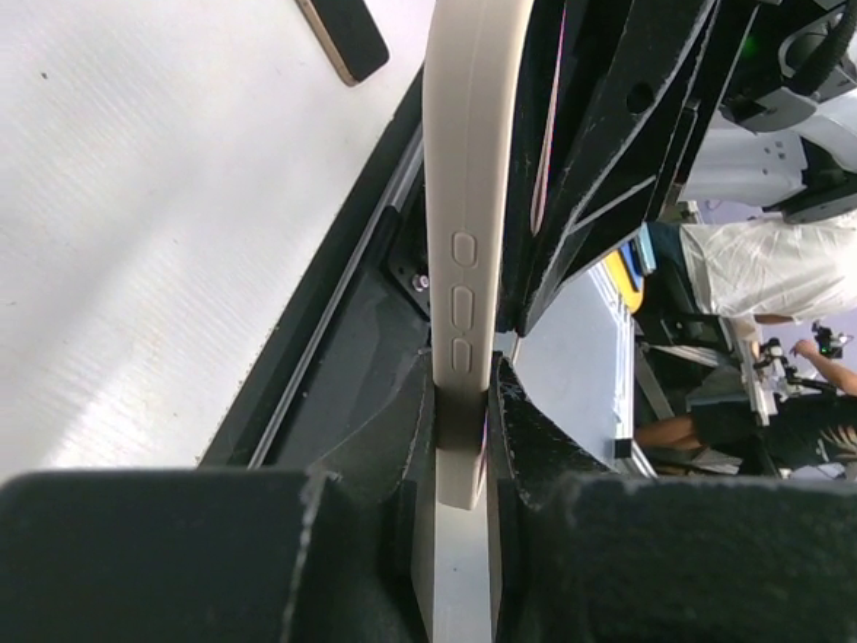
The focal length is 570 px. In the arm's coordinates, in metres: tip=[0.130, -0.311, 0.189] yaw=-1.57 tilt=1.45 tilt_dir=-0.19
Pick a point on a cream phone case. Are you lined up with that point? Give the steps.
Cream phone case: pixel (470, 162)
Spot straight below the gripper: (90, 442)
Error right in the picture ≈ -0.063 m, ignoring height (the point only appears right of the landing spot because of the viewpoint)
Error up in the picture ≈ 0.004 m
Picture right, in the arm's axes = (cos(yaw), sin(yaw)) = (cos(-1.57), sin(-1.57)) = (0.001, -1.000)
Picture up, in the arm's axes = (-sin(yaw), cos(yaw)) = (1.000, 0.001)
Move = error right * picture right + error up * picture up = -0.063 * (0.001, -1.000) + 0.004 * (1.000, 0.001) = (0.004, 0.063) m
Target = tip + move = (0.130, -0.311) + (0.004, 0.063) = (0.134, -0.248) m
Distance to move = sqrt(0.004^2 + 0.063^2) = 0.063 m
Lined up (within 0.02 m)? 0.063 >= 0.02, so no
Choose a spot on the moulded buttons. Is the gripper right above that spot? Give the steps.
Moulded buttons: pixel (464, 301)
Spot straight below the gripper: (90, 442)
Error right in the picture ≈ -0.041 m, ignoring height (the point only appears right of the landing spot because of the viewpoint)
Error up in the picture ≈ -0.005 m, ignoring height (the point only appears above the landing spot because of the viewpoint)
Picture right, in the arm's axes = (cos(yaw), sin(yaw)) = (cos(-1.57), sin(-1.57)) = (0.001, -1.000)
Picture up, in the arm's axes = (-sin(yaw), cos(yaw)) = (1.000, 0.001)
Move = error right * picture right + error up * picture up = -0.041 * (0.001, -1.000) + (-0.005) * (1.000, 0.001) = (-0.005, 0.041) m
Target = tip + move = (0.130, -0.311) + (-0.005, 0.041) = (0.125, -0.270) m
Distance to move = sqrt((-0.005)^2 + 0.041^2) = 0.041 m
Lined up (within 0.02 m)? 0.041 >= 0.02, so no
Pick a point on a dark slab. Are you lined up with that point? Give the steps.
Dark slab: pixel (328, 9)
Spot straight below the gripper: (90, 442)
Error right in the picture ≈ 0.068 m
Error up in the picture ≈ 0.332 m
Picture right, in the arm's axes = (cos(yaw), sin(yaw)) = (cos(-1.57), sin(-1.57)) = (0.001, -1.000)
Picture up, in the arm's axes = (-sin(yaw), cos(yaw)) = (1.000, 0.001)
Move = error right * picture right + error up * picture up = 0.068 * (0.001, -1.000) + 0.332 * (1.000, 0.001) = (0.332, -0.068) m
Target = tip + move = (0.130, -0.311) + (0.332, -0.068) = (0.462, -0.379) m
Distance to move = sqrt(0.332^2 + (-0.068)^2) = 0.339 m
Lined up (within 0.02 m)? 0.339 >= 0.02, so no
